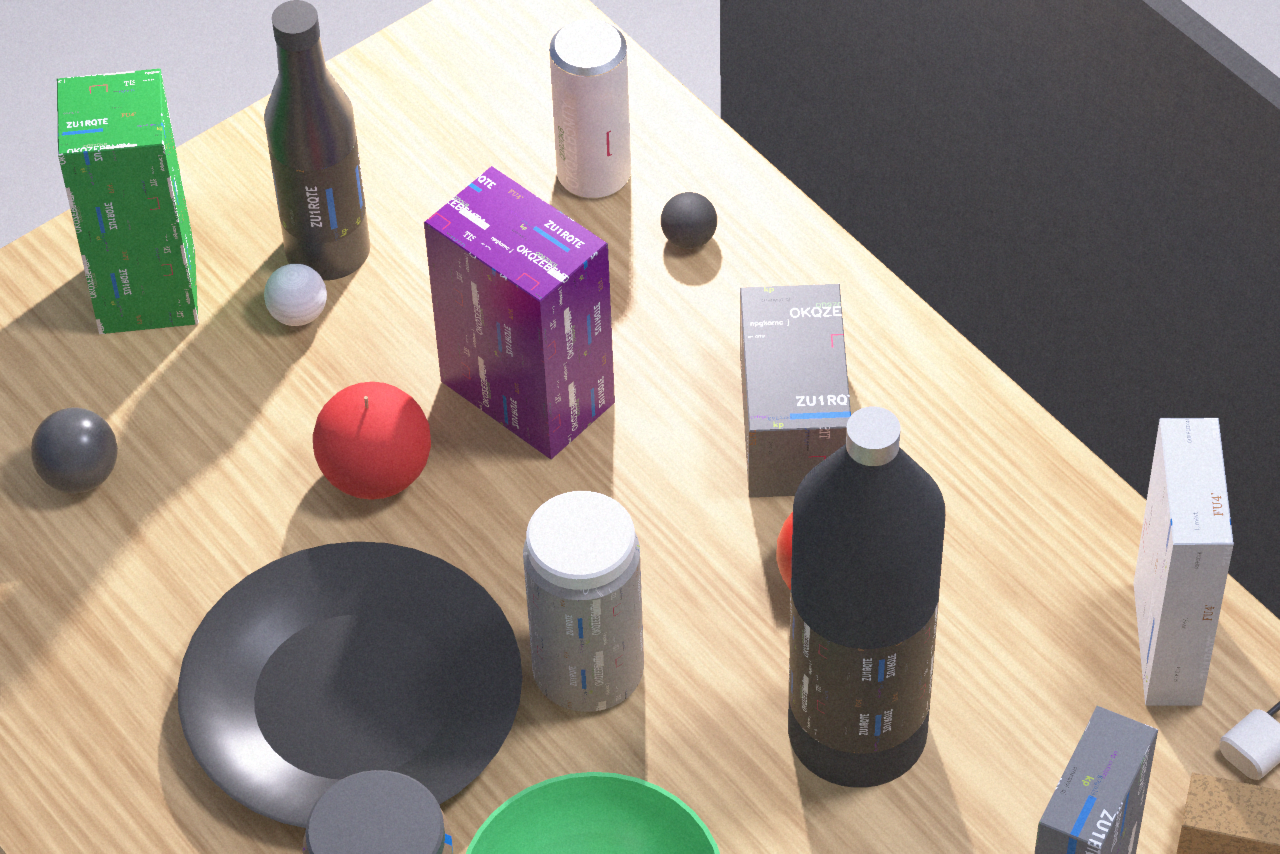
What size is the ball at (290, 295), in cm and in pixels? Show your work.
Actual size ≈ 4.2 cm
Endpoints: (264, 295), (326, 295)
Size in the image = 326 - 264 = 62 px
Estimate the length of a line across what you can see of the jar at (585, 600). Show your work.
Actual size ≈ 7.0 cm
Endpoints: (527, 604), (641, 598)
Size in the image = √((641 - 527)² + (604 - 598)²) = 114 px
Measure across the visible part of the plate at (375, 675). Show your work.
Actual size ≈ 21.7 cm
Endpoints: (178, 709), (519, 651)
Size in the image = √((519 - 178)² + (709 - 651)²) = 346 px
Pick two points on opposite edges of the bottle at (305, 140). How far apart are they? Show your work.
Actual size ≈ 5.9 cm
Endpoints: (268, 146), (355, 133)
Size in the image = √((355 - 268)² + (146 - 133)²) = 88 px
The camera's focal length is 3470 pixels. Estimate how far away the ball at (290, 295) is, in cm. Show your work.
Distance from the camera = focal length · actual size / size in the image = 3470 · 4.2 / 62 = 235.1 cm
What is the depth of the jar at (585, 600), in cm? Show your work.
Distance from the camera = focal length · actual size / size in the image = 3470 · 7.0 / 114 = 213.1 cm
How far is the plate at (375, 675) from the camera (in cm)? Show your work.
Distance from the camera = focal length · actual size / size in the image = 3470 · 21.7 / 346 = 217.6 cm
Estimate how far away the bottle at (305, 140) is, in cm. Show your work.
Distance from the camera = focal length · actual size / size in the image = 3470 · 5.9 / 88 = 232.6 cm
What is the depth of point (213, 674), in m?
2.201
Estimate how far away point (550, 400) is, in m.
2.267
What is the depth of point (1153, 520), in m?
2.139
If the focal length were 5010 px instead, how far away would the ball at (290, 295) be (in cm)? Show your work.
Distance from the camera = focal length · actual size / size in the image = 5010 · 4.2 / 62 = 339.4 cm
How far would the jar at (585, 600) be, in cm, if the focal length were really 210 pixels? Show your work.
Distance from the camera = focal length · actual size / size in the image = 210 · 7.0 / 114 = 12.9 cm
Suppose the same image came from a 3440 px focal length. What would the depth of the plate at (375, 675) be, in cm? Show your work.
Distance from the camera = focal length · actual size / size in the image = 3440 · 21.7 / 346 = 215.7 cm
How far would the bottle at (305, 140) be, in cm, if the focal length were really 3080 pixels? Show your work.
Distance from the camera = focal length · actual size / size in the image = 3080 · 5.9 / 88 = 206.5 cm
